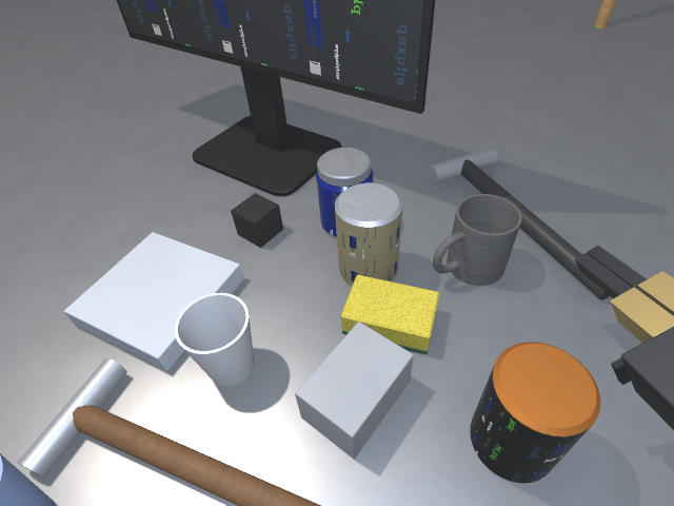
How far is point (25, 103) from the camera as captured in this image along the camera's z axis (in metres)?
0.932

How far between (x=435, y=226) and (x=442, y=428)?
28.1cm

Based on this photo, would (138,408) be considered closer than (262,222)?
Yes

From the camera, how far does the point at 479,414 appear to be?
36.0 centimetres

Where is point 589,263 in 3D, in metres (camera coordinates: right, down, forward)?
(0.238, 0.009, 0.407)

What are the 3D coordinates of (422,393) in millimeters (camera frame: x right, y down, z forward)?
(85, 140, 429)

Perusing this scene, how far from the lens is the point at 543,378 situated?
31.6cm

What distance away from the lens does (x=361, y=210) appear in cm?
45.9

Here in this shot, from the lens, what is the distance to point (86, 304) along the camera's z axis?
19.51 inches

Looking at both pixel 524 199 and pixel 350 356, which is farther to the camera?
pixel 524 199

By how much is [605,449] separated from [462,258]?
0.225 metres

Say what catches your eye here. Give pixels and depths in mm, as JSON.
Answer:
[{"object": "hammer", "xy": [529, 221], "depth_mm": 559}, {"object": "can", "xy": [369, 232], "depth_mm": 451}, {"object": "block", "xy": [257, 219], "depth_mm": 556}]

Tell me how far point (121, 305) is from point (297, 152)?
0.373 m

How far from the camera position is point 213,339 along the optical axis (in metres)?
0.457

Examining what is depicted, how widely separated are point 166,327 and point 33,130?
648 millimetres

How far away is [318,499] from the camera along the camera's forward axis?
1.208ft

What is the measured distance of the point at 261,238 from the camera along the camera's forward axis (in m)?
0.576

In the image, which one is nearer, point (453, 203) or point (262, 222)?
point (262, 222)
